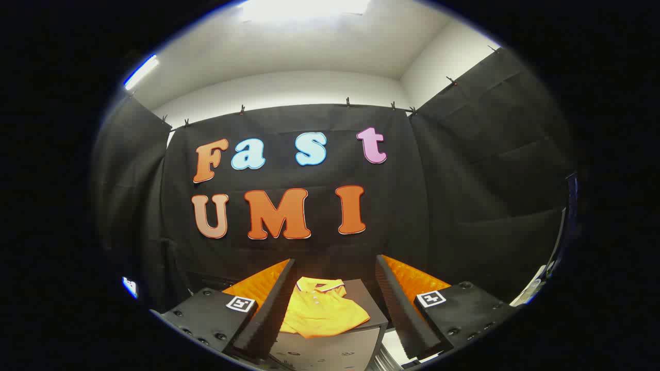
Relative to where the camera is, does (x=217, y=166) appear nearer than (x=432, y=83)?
Yes

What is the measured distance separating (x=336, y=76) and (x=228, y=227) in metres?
2.90

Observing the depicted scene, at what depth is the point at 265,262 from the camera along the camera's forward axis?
2.935 feet

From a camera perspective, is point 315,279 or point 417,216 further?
point 417,216

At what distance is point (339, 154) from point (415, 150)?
67.1 cm

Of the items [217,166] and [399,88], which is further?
[399,88]

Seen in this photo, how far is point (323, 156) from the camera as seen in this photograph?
1127 mm

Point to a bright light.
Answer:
(304,10)

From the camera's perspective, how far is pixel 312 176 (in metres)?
1.07

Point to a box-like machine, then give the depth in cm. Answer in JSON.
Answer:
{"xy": [369, 303], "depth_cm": 41.7}

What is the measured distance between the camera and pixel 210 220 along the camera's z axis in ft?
3.00

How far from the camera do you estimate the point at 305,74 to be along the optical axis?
211.7 cm

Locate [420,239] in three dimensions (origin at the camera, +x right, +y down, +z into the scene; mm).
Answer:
(621, 395, 1069)

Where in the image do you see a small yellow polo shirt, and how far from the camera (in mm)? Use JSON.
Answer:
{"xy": [323, 310], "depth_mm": 374}

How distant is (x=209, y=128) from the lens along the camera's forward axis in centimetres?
108.6

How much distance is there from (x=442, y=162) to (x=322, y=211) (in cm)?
96.9

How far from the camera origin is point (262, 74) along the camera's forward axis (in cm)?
201.9

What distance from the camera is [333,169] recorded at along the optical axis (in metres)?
1.10

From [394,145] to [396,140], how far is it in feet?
0.18

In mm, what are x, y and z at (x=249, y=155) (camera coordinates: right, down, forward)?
(-602, -301, 1067)
